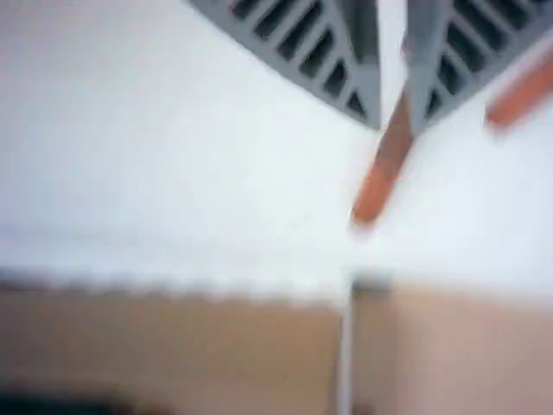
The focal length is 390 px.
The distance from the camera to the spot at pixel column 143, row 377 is 18 centimetres.
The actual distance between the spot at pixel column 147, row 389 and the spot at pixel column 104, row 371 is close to 2 centimetres.
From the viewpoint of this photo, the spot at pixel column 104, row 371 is 18 centimetres away.
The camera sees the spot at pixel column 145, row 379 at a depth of 18 centimetres.
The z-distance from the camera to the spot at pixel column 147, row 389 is 18 centimetres.
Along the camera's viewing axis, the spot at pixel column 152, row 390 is 18 centimetres out.
